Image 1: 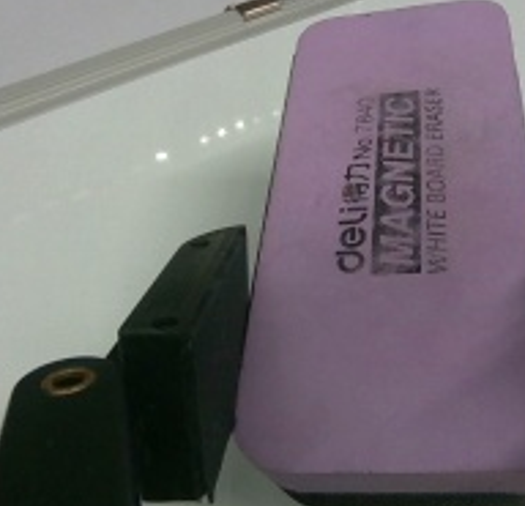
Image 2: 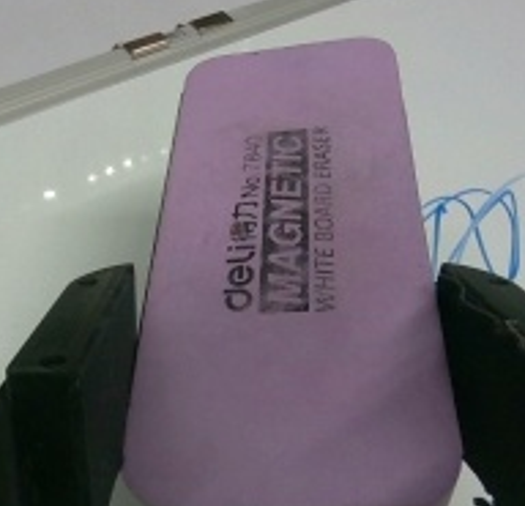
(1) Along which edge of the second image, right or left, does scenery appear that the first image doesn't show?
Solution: Right.
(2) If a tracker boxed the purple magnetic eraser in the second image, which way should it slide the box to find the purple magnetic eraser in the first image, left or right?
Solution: Right.
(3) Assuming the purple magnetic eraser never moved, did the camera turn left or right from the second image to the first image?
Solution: Left.
